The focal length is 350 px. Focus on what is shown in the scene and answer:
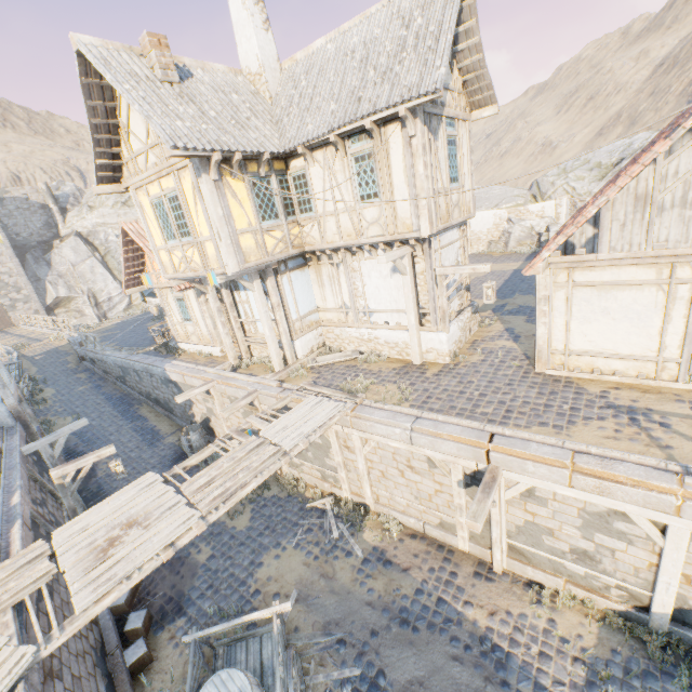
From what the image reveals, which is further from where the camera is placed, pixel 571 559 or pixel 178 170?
pixel 178 170

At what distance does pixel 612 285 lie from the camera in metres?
7.75

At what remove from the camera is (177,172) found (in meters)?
9.43

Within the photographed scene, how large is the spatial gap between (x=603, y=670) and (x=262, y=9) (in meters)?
18.8

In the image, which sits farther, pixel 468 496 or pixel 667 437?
pixel 468 496

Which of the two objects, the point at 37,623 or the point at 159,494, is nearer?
the point at 37,623

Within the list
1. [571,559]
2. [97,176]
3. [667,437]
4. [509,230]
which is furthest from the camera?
[509,230]

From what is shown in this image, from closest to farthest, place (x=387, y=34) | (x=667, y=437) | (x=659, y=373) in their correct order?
1. (x=667, y=437)
2. (x=659, y=373)
3. (x=387, y=34)

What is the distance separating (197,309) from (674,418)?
1613cm

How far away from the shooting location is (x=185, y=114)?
8.88 metres

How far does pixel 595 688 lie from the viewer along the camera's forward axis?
596cm

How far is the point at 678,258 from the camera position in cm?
692

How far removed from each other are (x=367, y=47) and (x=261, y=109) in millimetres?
3829

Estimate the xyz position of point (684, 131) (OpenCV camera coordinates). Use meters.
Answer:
(6.02, -3.81, 6.14)

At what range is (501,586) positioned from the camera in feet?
25.3

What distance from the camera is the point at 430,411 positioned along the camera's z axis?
8.73 meters

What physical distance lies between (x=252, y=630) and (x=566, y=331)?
31.3ft

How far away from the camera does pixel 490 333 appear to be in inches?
491

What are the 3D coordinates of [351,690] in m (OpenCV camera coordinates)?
(0.11, 6.52, 6.55)

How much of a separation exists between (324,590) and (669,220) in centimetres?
1092

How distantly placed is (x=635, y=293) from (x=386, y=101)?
7.16 m

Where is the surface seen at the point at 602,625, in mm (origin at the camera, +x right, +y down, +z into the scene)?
(5004, 5446, 6742)

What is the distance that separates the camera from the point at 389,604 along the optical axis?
7.81 metres
